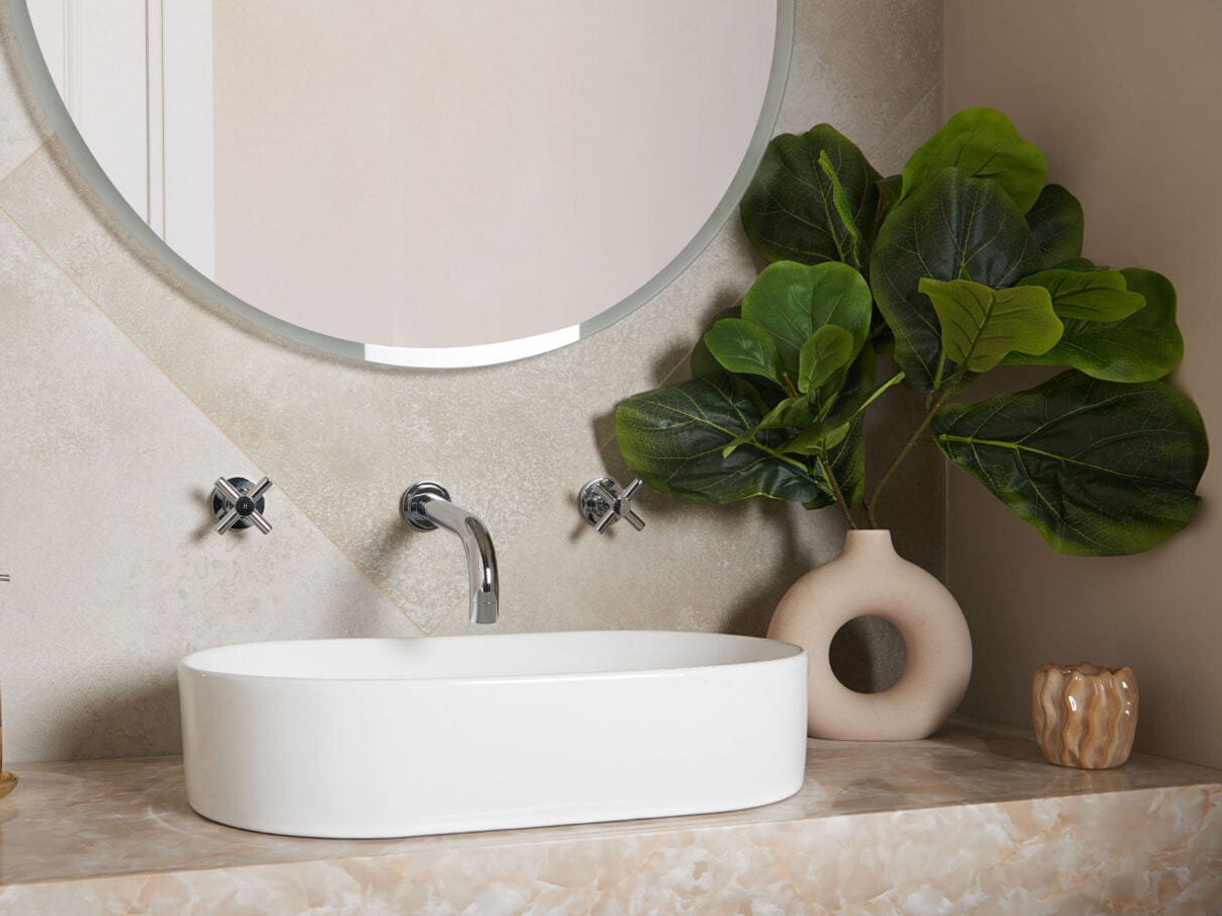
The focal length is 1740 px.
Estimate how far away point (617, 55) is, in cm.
186.4
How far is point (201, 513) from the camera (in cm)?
173.2
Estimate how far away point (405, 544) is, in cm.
179.2
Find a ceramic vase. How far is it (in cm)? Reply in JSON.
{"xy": [907, 614], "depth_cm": 176.7}
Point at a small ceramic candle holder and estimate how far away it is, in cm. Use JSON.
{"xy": [1085, 715], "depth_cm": 158.3}
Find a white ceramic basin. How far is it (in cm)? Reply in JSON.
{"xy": [490, 732], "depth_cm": 139.5}
